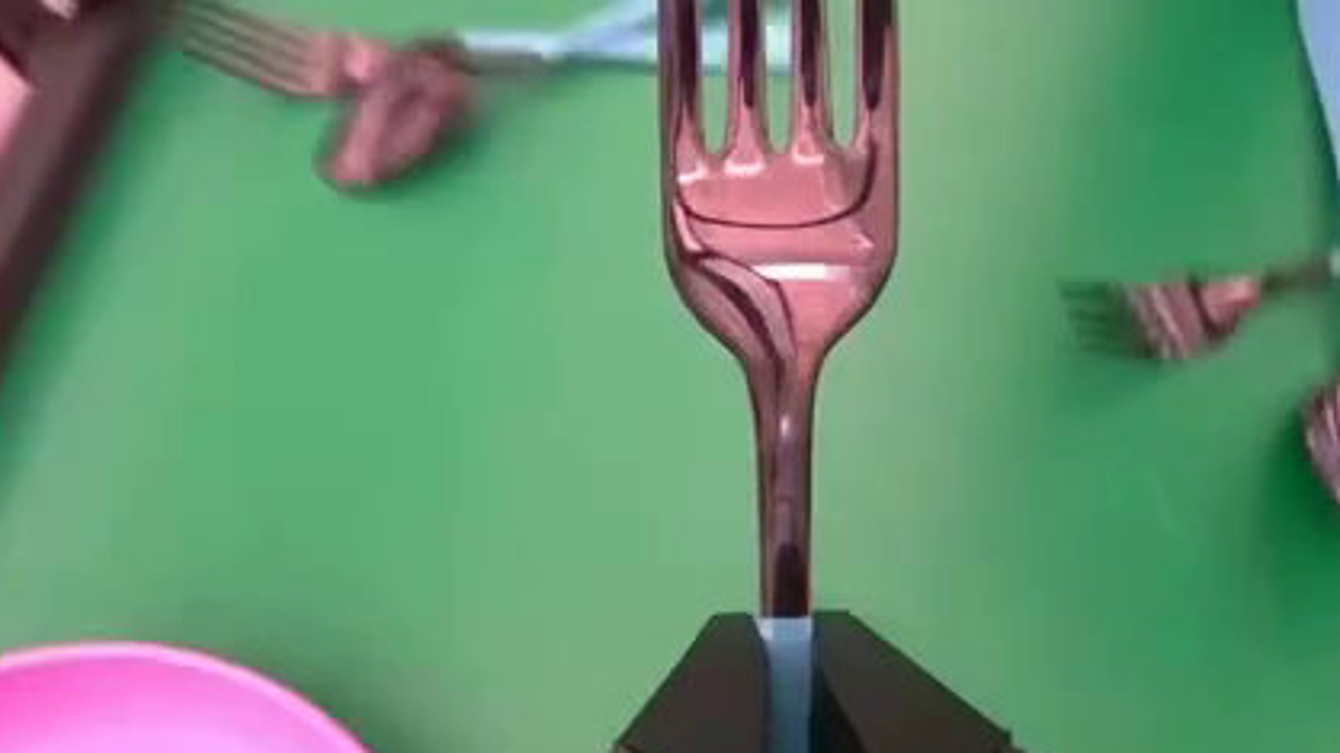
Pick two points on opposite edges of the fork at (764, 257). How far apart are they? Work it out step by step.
Real size ≈ 2.2 cm
Edges: (668, 257), (892, 257)
Size in pixels = 892 - 668 = 224 px
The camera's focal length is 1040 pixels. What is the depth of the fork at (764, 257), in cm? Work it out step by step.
Distance from the camera = focal length * real size / size in pixels = 1040 * 2.2 / 224 = 10.2 cm
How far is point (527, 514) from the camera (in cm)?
26.8
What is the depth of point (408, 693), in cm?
25.3
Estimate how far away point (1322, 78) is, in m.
0.292
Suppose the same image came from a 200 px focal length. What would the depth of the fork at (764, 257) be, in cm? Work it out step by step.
Distance from the camera = focal length * real size / size in pixels = 200 * 2.2 / 224 = 2.0 cm
